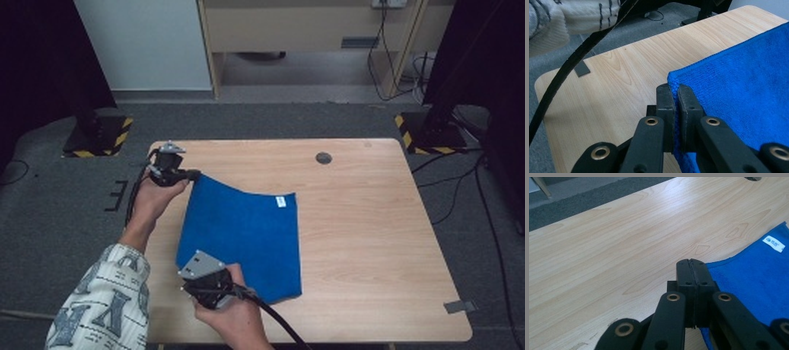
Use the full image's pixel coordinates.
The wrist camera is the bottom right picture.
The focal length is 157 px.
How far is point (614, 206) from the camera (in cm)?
29.5
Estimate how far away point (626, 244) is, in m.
0.255
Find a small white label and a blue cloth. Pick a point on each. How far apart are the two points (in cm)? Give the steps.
Small white label: pixel (774, 243), depth ≈ 27.0 cm
Blue cloth: pixel (774, 281), depth ≈ 23.6 cm
Difference across the image ≈ 6.6 cm
Depth difference = 27.0 − 23.6 = 3.4 cm
Straight-line distance = √(difference across the image² + depth difference²) = √(6.6² + 3.4²) = 7.4 cm
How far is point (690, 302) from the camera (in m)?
0.084
